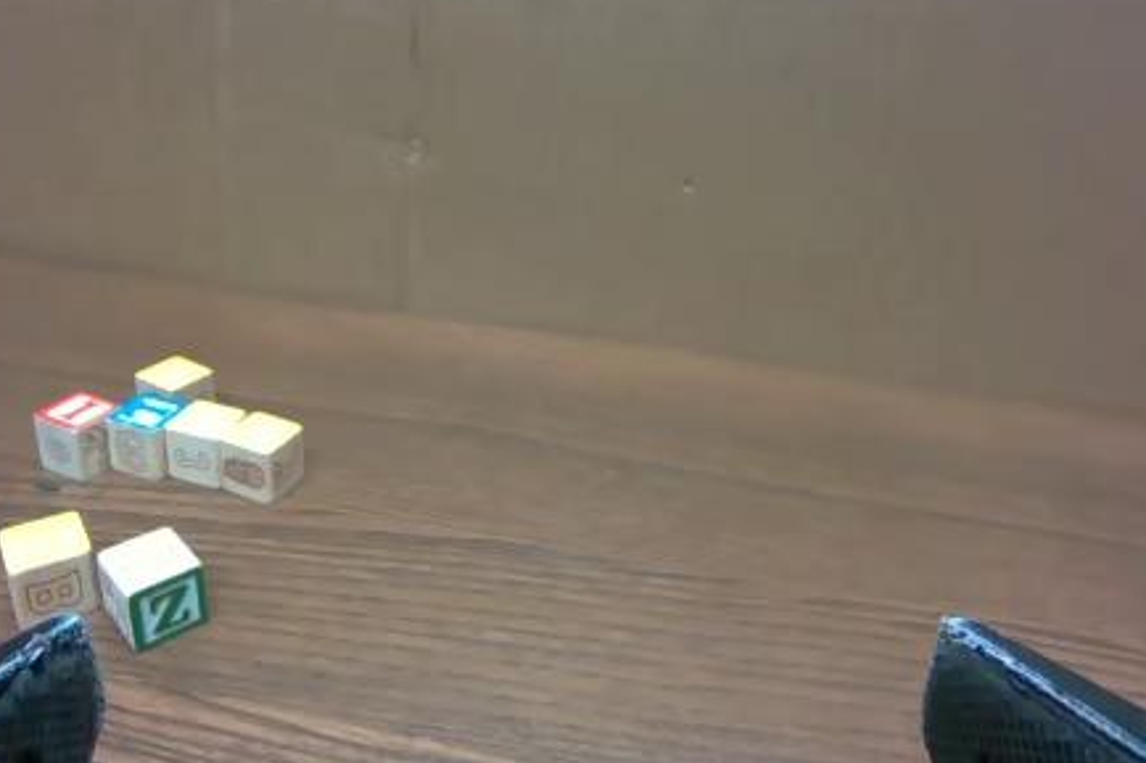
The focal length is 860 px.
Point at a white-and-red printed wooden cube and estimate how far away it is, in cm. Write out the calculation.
Location: (72, 434)
Edges: (66, 477), (78, 391)
Apparent size = sqrt((78 - 66)^2 + (477 - 391)^2) = 87 px
Physical size: about 4.4 cm
Depth = focal length * physical size / apparent size = 860 * 4.4 / 87 = 43.5 cm
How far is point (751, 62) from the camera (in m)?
0.541
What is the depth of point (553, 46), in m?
0.558
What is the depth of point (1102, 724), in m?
0.068
